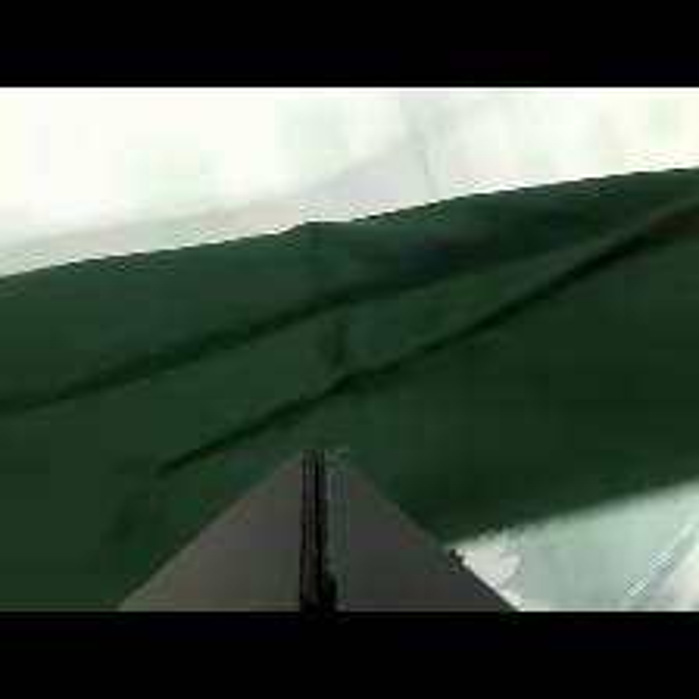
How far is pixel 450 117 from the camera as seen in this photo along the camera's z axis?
1.363 feet

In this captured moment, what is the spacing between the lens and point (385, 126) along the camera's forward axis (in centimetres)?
38.4

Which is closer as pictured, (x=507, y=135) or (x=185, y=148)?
(x=185, y=148)

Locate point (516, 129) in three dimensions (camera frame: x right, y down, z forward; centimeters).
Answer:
(11.3, -13.8, 44.5)

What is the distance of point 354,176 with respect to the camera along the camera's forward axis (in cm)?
37.5

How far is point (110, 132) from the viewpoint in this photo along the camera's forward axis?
295 mm

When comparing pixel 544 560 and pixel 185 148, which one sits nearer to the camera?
pixel 185 148

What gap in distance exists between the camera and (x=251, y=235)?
336 millimetres

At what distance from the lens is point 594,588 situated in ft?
1.656

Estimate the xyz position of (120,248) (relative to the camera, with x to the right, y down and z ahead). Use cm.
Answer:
(-8.2, -4.5, 29.9)

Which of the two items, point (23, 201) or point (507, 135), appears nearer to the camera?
point (23, 201)

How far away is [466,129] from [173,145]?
185mm

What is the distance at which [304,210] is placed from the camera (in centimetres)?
35.5

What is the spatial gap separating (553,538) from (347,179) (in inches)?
10.37

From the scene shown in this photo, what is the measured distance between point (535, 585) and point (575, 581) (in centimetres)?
4.4

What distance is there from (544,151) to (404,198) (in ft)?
0.400

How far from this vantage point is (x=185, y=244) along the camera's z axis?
317mm

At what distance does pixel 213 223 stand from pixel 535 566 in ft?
0.961

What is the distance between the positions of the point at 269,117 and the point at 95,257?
10.6 cm

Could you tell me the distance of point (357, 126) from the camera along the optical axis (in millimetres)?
371

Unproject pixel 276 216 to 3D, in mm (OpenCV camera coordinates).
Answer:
(-23, -67, 345)
